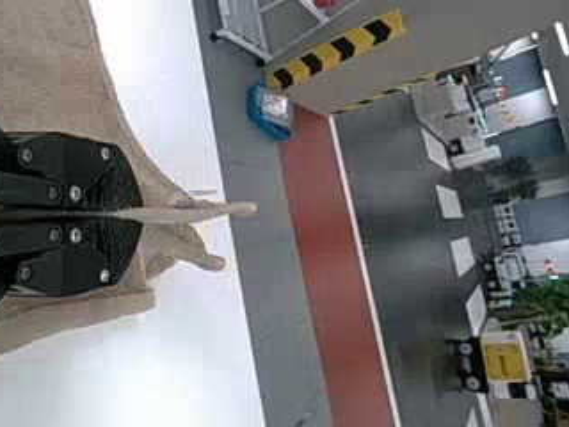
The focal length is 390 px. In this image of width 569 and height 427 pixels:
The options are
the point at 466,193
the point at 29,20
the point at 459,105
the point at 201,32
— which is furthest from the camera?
the point at 466,193

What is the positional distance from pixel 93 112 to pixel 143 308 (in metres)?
0.160

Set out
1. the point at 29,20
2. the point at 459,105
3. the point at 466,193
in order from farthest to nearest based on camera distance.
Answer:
the point at 466,193, the point at 459,105, the point at 29,20

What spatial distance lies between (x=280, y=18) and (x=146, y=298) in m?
2.191

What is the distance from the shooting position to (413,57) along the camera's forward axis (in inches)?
86.17

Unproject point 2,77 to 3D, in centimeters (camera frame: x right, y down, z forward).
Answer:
(-18.9, -9.1, 25.1)

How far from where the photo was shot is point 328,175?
2.781 meters

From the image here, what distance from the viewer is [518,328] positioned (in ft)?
25.021

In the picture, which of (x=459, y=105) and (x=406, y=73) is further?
(x=459, y=105)

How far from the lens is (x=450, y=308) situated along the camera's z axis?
4.944 meters

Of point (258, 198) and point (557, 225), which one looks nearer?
point (258, 198)

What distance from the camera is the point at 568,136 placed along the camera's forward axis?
1111.7 centimetres

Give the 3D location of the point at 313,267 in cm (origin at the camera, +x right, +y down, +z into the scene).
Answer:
(17.2, 32.4, 231.8)

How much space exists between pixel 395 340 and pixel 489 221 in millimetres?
9428

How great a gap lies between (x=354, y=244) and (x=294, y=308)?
996mm

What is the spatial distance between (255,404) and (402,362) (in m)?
3.086

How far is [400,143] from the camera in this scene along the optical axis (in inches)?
188.37

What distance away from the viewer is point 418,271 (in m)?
4.117

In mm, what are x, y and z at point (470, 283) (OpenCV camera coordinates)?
(3063, 1162, 6455)

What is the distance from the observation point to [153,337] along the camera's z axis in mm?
320

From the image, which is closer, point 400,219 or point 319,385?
point 319,385

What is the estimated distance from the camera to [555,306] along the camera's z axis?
7282 millimetres

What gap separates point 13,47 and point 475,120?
849.3 centimetres
